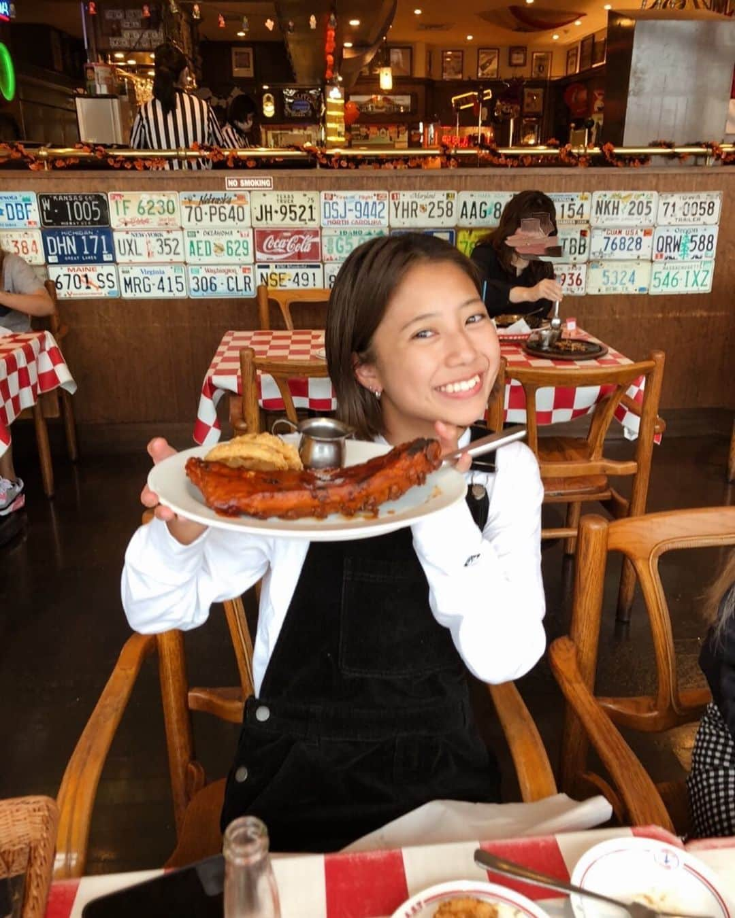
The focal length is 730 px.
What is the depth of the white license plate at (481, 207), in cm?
466.8
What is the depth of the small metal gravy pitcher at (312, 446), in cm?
122.0
